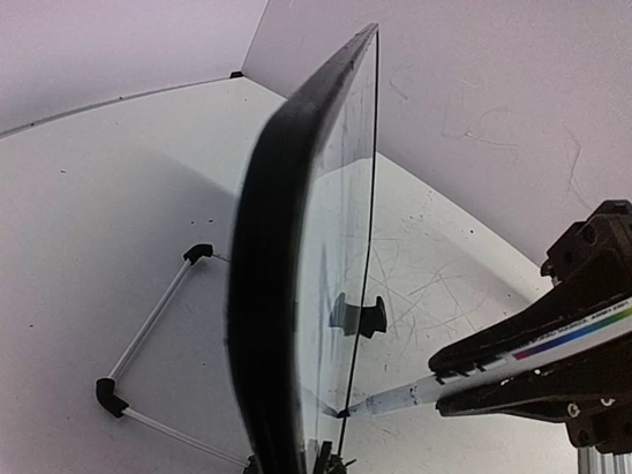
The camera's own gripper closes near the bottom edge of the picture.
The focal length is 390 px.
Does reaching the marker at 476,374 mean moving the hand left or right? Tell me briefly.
Hmm, right.

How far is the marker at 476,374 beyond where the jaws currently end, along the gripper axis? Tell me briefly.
About 1.2 inches along the axis.

